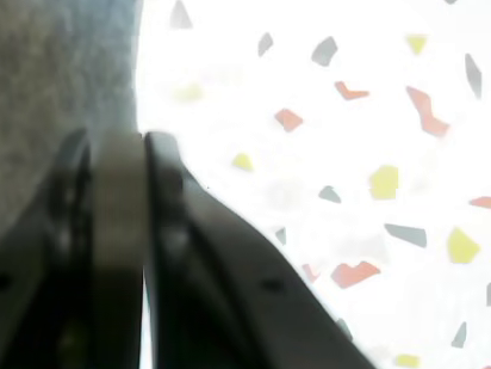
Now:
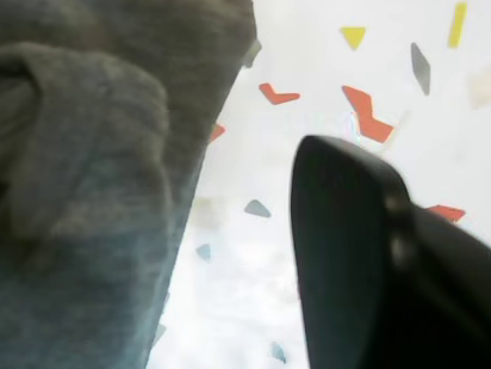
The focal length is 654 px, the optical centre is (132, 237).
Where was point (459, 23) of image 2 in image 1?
out of view
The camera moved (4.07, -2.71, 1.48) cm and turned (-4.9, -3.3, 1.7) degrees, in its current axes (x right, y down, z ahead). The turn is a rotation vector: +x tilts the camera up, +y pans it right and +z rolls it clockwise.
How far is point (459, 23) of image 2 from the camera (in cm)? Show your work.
Same point in image 1: out of view, so can't triangulate
Depth by eye ≈ 19.3 cm
